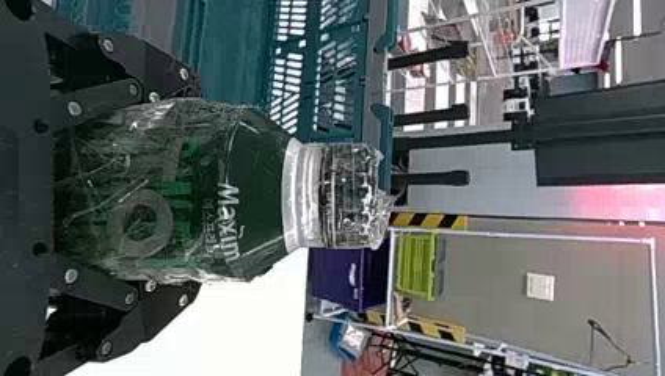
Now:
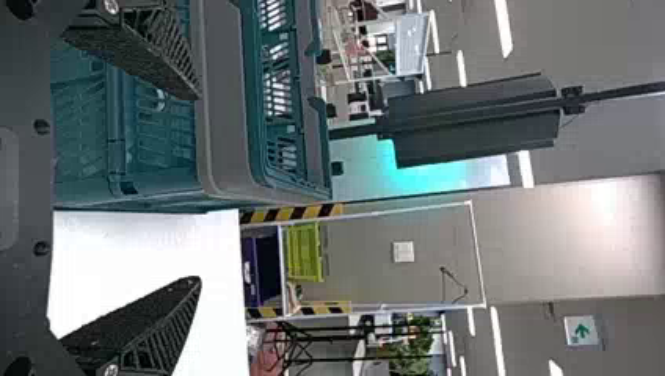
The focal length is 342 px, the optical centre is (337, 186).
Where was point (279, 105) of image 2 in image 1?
[339, 113]
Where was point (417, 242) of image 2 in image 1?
[561, 278]
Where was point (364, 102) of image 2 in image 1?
[524, 99]
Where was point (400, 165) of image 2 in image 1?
[540, 183]
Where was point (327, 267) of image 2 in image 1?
[440, 284]
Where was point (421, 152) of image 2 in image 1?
[575, 169]
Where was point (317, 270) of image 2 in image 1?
[428, 286]
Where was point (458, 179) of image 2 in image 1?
[637, 207]
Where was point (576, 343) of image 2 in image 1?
out of view
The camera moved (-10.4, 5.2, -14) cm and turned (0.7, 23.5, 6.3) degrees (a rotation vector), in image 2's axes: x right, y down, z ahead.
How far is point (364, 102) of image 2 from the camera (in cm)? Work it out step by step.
Same point in image 1: (524, 99)
Lens distortion: small
With the camera's turn undone = (524, 99) rotated by (-0.7, -23.5, -6.3) degrees = (359, 103)
Disparity in x = 359 − 364 = -5 px, too small to triangulate
Depth ≈ 820.5 cm
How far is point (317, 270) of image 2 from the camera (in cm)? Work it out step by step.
Same point in image 1: (428, 286)
Lens distortion: small
With the camera's turn undone = (428, 286) rotated by (-0.7, -23.5, -6.3) degrees = (296, 285)
Disparity in x = 296 − 317 = -21 px
Pixels from centre = 296 − 337 = -41 px
Depth = (focal length × move right − pixels from centre × move ahead) ÷ disparity = (342 × (-10.4) − (-41) × (-14)) ÷ (-21) = (-3556.8 − 574) ÷ (-21) = -4130.8 ÷ (-21) = 196.7 cm
